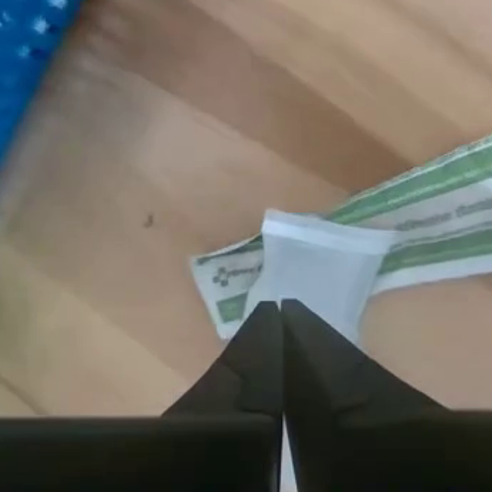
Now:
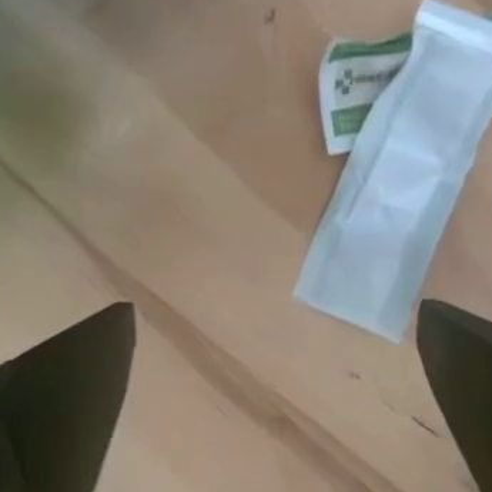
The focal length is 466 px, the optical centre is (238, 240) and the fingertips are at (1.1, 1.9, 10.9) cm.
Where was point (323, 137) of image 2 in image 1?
[212, 324]
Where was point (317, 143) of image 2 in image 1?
[209, 327]
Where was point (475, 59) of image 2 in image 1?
[329, 255]
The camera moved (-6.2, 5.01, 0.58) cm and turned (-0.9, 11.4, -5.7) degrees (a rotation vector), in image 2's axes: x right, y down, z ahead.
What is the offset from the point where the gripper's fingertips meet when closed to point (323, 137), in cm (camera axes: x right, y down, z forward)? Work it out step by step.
Same point in image 1: (212, 324)
Lens distortion: small
Without the rotation = (212, 324) rotated by (0.9, -11.4, 5.7) degrees = (109, 311)
Disparity in x = 109 - 323 = -214 px
Pixels from centre = 109 - 238 = -129 px
Depth = (focal length × move right - pixels from centre × move ahead) / disparity = (466 × (-6.2) - (-129) × 0.58) / (-214) = (-2889.2 - (-74.82)) / (-214) = -2814.38 / (-214) = 13.2 cm
Right of the camera = (x - centre x) × depth / focal length = (323 - 238) × 13.2 / 466 = 2.4 cm
Down from the camera = (y - centre y) × depth / focal length = (137 - 240) × 13.2 / 466 = -2.9 cm
From the fingertips = (right, down, depth) - fingertips = (2.4, -2.9, 13.2) - (1.1, 1.9, 10.9) = (1.3, -4.8, 2.3) cm
Would closing now pinch that exact spot? no
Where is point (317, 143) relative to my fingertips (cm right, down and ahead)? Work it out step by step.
Same point in image 1: (209, 327)
Lens distortion: small
Without the rotation = (209, 327) rotated by (0.9, -11.4, 5.7) degrees = (105, 314)
Disparity in x = 105 - 317 = -212 px
Pixels from centre = 105 - 238 = -133 px
Depth = (focal length × move right - pixels from centre × move ahead) / disparity = (466 × (-6.2) - (-133) × 0.58) / (-212) = (-2889.2 - (-77.14)) / (-212) = -2812.06 / (-212) = 13.3 cm
Right of the camera = (x - centre x) × depth / focal length = (317 - 238) × 13.3 / 466 = 2.3 cm
Down from the camera = (y - centre y) × depth / focal length = (143 - 240) × 13.3 / 466 = -2.8 cm
From the fingertips = (right, down, depth) - fingertips = (2.3, -2.8, 13.3) - (1.1, 1.9, 10.9) = (1.2, -4.7, 2.4) cm
Would closing now pinch that exact spot? no
